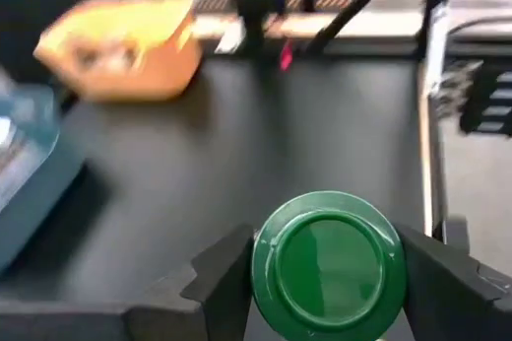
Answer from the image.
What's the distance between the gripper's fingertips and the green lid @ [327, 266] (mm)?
21 millimeters
